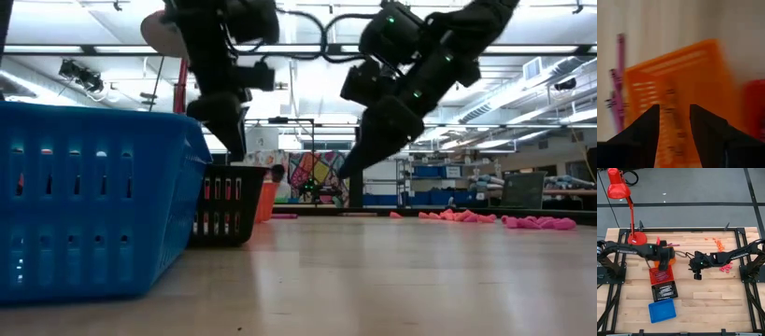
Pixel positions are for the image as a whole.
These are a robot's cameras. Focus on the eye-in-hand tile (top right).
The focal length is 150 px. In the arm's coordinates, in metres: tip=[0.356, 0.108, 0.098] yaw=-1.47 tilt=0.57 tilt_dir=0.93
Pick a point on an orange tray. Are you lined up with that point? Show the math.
Orange tray: at (700, 74)
Where the gripper would land: (703, 101)
Offset right in the image ≈ -0.003 m
Offset up in the image ≈ 0.036 m
Image right, in the arm's axes = (cos(yaw), sin(yaw)) = (cos(-1.47), sin(-1.47)) = (0.101, -0.995)
Image up, in the arm's axes = (-sin(yaw), cos(yaw)) = (0.995, 0.101)
Move = offset right × image right + offset up × image up = -0.003 × (0.101, -0.995) + 0.036 × (0.995, 0.101) = (0.036, 0.007) m
Target = tip + move = (0.356, 0.108) + (0.036, 0.007) = (0.392, 0.115) m
Length of the move = √(0.036² + 0.007²) = 0.037 m
Lined up (within 0.02 m)? 0.037 ≥ 0.02, so no
